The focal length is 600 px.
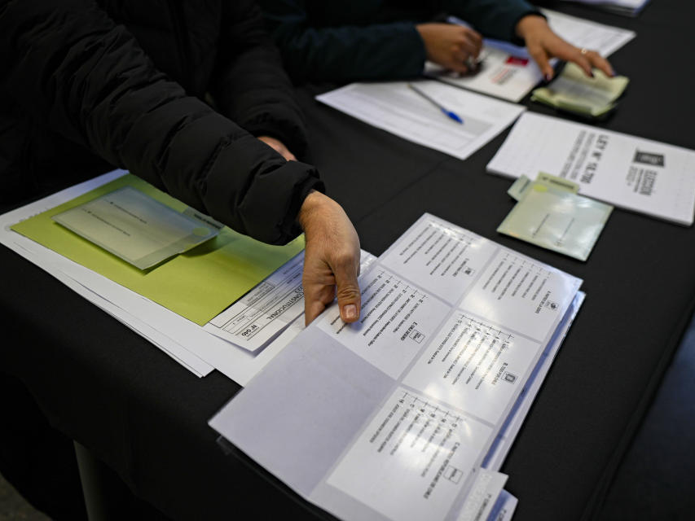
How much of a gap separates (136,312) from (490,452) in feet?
1.27

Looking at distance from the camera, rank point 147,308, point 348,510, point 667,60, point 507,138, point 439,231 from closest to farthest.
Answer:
point 348,510
point 147,308
point 439,231
point 507,138
point 667,60

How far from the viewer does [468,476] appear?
1.65ft

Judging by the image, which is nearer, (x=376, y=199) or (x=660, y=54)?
(x=376, y=199)

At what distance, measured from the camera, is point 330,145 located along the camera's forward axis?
996 millimetres

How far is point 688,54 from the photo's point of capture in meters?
1.38

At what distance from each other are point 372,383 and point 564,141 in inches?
26.6

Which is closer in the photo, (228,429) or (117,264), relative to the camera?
(228,429)

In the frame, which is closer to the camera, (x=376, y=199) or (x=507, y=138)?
(x=376, y=199)

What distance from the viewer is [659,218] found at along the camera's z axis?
2.86 ft

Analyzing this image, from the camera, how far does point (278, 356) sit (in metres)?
0.56

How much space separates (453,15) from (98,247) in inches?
43.5

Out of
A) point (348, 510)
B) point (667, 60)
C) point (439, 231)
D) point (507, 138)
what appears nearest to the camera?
point (348, 510)

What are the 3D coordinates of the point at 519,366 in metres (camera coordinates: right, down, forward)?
(0.18, 0.11, 0.61)

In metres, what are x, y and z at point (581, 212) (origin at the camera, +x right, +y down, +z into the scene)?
(0.34, -0.07, 0.86)

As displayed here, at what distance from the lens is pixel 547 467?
0.54 m

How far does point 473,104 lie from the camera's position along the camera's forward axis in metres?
1.14

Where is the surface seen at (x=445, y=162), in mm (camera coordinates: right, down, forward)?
(160, -160, 970)

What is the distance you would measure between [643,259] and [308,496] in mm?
567

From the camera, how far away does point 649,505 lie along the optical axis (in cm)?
129

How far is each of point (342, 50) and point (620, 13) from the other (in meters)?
0.91

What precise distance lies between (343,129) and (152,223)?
411 millimetres

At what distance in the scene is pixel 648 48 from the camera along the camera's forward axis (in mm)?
1407
